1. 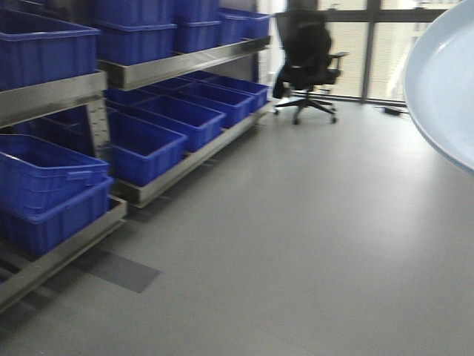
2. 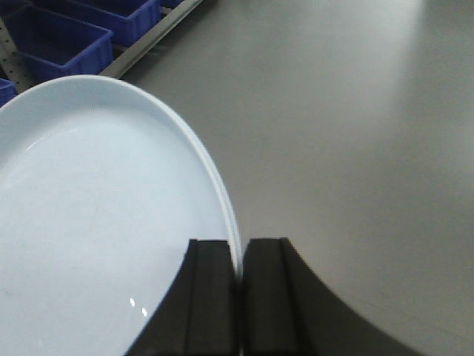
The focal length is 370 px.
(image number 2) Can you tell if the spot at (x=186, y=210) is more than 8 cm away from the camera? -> yes
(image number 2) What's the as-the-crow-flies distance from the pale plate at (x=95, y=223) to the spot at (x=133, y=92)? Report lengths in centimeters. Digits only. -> 6.0
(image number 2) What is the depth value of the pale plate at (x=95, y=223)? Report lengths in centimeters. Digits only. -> 16.4
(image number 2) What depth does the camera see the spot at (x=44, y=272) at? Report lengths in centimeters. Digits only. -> 16.5
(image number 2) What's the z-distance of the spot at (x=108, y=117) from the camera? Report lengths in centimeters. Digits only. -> 17.0
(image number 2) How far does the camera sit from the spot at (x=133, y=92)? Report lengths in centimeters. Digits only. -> 15.4
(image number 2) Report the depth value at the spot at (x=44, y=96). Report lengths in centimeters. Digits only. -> 17.5
